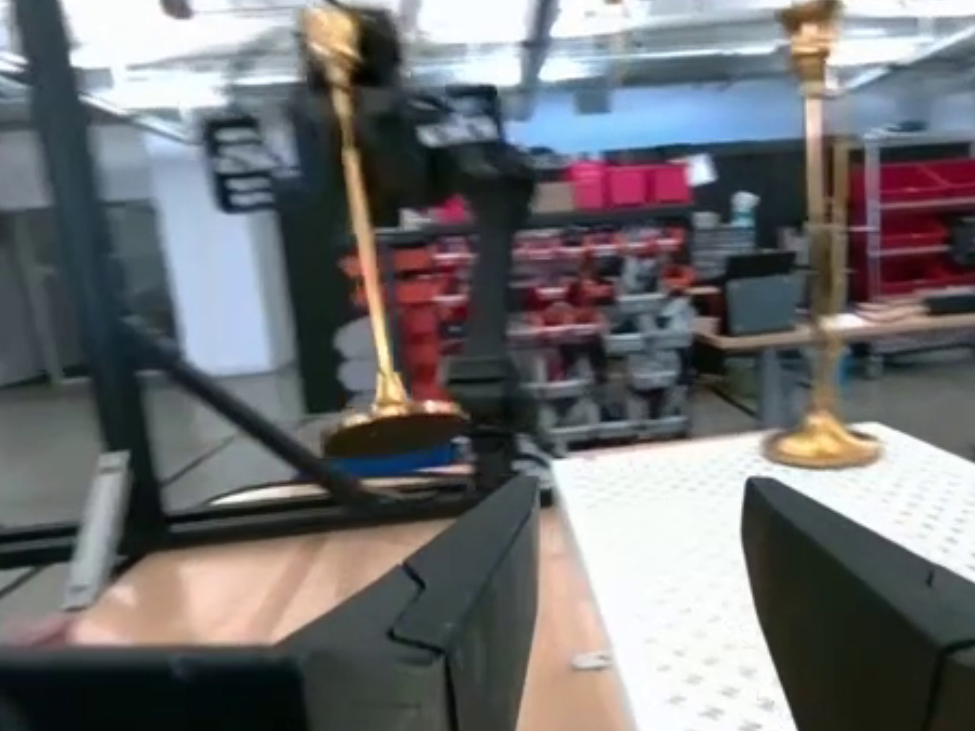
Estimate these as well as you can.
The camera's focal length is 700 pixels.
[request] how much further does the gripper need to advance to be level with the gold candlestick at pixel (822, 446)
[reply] 0.255 m
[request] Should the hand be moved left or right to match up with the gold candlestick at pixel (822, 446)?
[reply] Right
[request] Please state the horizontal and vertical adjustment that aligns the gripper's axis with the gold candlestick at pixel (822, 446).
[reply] 0.129 m to the right and 0.113 m down
